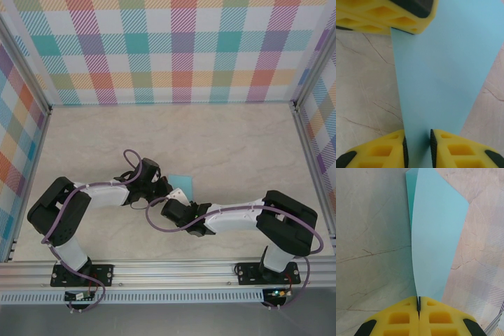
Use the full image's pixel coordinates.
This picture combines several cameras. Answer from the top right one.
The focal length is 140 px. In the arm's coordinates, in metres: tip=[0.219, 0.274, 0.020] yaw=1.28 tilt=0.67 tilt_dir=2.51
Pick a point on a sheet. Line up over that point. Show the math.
Sheet: at (447, 66)
Spot straight below the gripper: (418, 135)
Gap right in the picture: about 0.025 m
Gap up in the picture: about 0.051 m
Picture right, in the arm's axes = (cos(yaw), sin(yaw)) = (cos(1.28), sin(1.28)) = (0.287, 0.958)
Picture up, in the arm's axes = (-sin(yaw), cos(yaw)) = (-0.958, 0.287)
Move = gap right * picture right + gap up * picture up = 0.025 * (0.287, 0.958) + 0.051 * (-0.958, 0.287) = (-0.042, 0.039) m
Goal = tip + move = (0.219, 0.274) + (-0.042, 0.039) = (0.177, 0.313) m
Distance to move = sqrt((-0.042)^2 + 0.039^2) = 0.057 m
Lined up before the move (within 0.02 m)? 0.057 >= 0.02, so no
